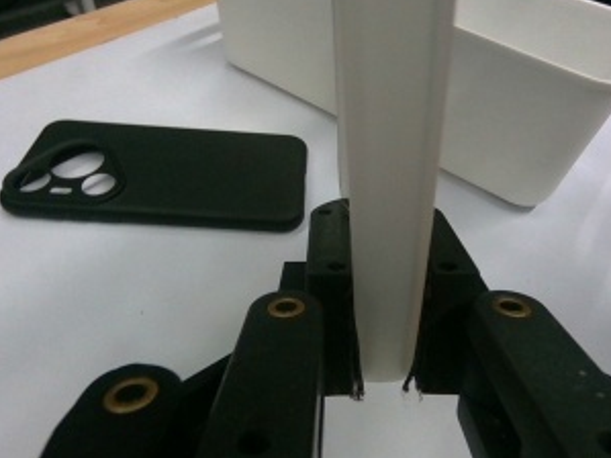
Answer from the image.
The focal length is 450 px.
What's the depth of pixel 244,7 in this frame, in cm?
Looks like 30.7 cm.

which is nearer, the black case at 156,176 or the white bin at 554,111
The white bin, I think.

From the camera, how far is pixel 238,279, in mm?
Around 229 mm.

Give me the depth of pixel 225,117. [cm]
Approximately 31.7 cm.

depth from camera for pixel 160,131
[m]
Around 0.286 m.

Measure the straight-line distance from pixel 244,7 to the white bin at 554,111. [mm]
Looks like 213 mm.

